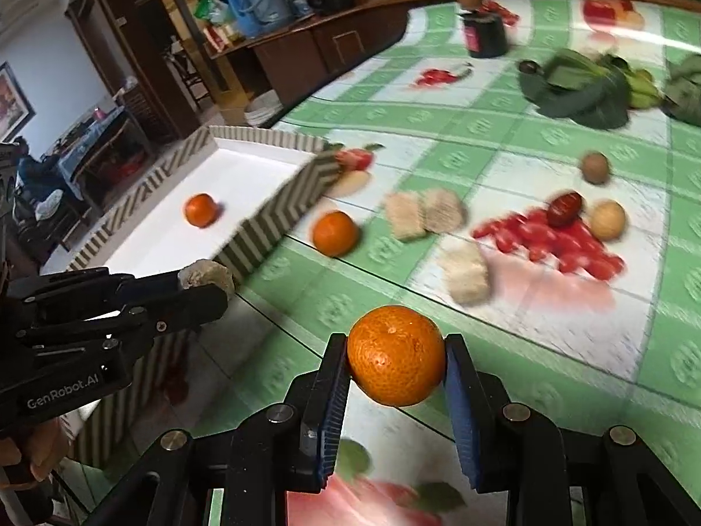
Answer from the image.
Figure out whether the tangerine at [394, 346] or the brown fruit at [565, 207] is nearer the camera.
the tangerine
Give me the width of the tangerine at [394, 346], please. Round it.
3 centimeters
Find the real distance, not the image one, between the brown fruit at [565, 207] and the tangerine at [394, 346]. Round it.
15 centimeters
